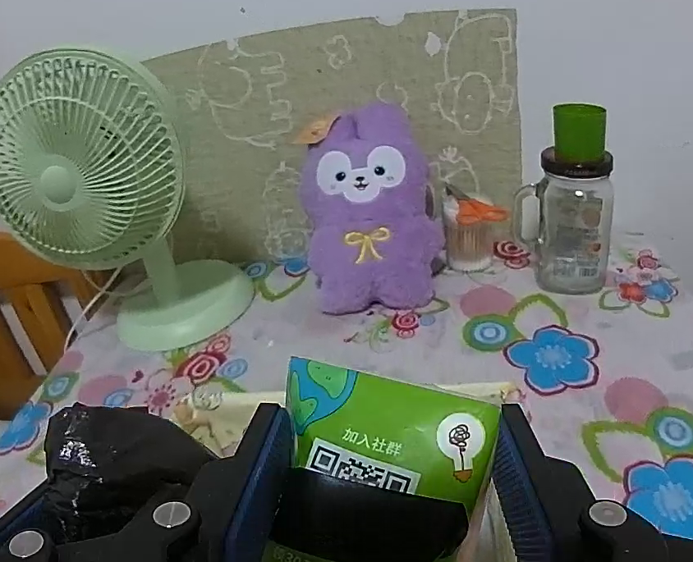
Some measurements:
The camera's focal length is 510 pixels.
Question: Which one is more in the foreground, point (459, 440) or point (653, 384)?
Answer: point (459, 440)

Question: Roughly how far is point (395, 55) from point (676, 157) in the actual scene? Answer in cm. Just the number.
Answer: 37.6

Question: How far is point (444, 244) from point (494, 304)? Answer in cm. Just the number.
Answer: 8.2

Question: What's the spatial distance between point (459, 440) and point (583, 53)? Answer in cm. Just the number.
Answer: 54.7

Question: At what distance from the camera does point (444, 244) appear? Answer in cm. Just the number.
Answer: 51.7

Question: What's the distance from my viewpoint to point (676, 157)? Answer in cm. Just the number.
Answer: 52.9

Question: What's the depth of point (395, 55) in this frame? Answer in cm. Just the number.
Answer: 52.1

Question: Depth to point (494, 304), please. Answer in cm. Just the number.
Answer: 48.9

